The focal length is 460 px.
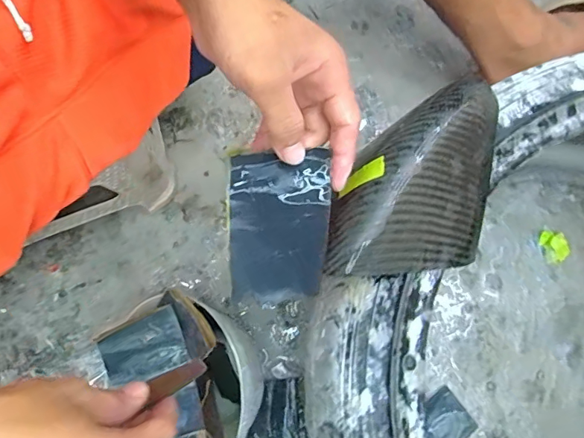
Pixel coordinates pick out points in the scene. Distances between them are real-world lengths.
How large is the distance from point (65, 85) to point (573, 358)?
24.51 inches

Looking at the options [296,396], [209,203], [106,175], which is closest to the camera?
[106,175]

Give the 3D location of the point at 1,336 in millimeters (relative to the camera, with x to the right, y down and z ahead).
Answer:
(-353, 143, 553)

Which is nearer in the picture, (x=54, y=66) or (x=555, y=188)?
(x=54, y=66)

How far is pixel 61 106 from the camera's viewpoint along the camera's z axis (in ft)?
1.25

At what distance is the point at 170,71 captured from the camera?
47.4 centimetres

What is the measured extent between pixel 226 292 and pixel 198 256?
2.28 inches

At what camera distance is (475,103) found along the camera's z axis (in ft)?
1.14

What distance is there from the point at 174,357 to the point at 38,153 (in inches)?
8.45

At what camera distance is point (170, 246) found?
23.09 inches

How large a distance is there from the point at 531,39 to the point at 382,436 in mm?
444

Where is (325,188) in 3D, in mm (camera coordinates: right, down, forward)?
(23, -21, 317)

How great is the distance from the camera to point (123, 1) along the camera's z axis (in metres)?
0.39

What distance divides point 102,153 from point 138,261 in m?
0.19

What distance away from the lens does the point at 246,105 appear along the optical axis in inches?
24.75

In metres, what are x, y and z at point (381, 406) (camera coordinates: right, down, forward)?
(0.064, 0.134, 0.333)

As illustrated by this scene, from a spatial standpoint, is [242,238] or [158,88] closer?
[242,238]

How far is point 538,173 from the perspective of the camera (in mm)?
606

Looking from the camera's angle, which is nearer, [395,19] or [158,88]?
[158,88]

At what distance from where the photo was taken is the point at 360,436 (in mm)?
333

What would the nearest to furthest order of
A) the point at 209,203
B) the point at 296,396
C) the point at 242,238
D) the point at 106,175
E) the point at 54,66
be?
the point at 242,238
the point at 54,66
the point at 106,175
the point at 296,396
the point at 209,203

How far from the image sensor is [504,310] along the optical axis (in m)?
0.58

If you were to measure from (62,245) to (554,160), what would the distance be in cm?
63.2
